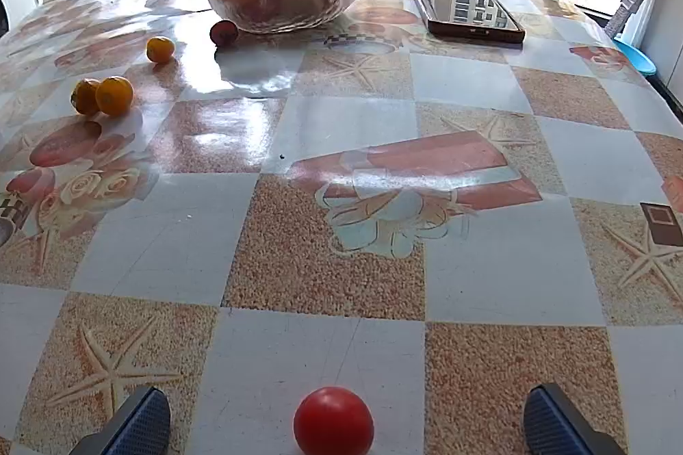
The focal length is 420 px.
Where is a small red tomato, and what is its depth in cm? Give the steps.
Position in the image: (334, 425)
Endpoints: (293, 426), (373, 426)
Size in the image = 373 - 293 = 80 px
True size: about 1.9 cm
Distance from the camera = focal length * true size / size in the image = 420 * 1.9 / 80 = 10.0 cm
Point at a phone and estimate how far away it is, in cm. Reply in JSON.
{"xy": [456, 5], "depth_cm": 28.0}
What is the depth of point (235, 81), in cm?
22.0
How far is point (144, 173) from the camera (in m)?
0.174
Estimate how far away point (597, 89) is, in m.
0.221
